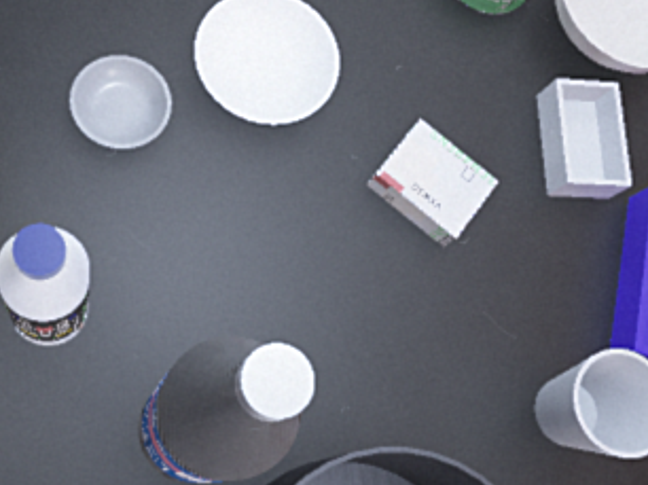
Which of these is closer to the viewer: the cup seen at [608, 405] or the bottle seen at [225, 409]? the bottle
Which of these is closer to the viewer: the spot at pixel [282, 365] or the tray seen at [585, 138]? the spot at pixel [282, 365]
Which of these is closer to the viewer: the spot at pixel [85, 265] or the spot at pixel [210, 354]? the spot at pixel [210, 354]
Which of these is closer to the viewer: the spot at pixel [214, 428] or the spot at pixel [240, 39]? the spot at pixel [214, 428]
Need depth of the spot at pixel [534, 87] from the camera. I need it in inches. 31.3 inches
Distance of the spot at pixel [322, 30] from the lens, in inches? 28.5 inches
Give an estimate of the distance between the spot at pixel [322, 30] and the cup seen at [608, 405]. I need it in inches. 14.6 inches
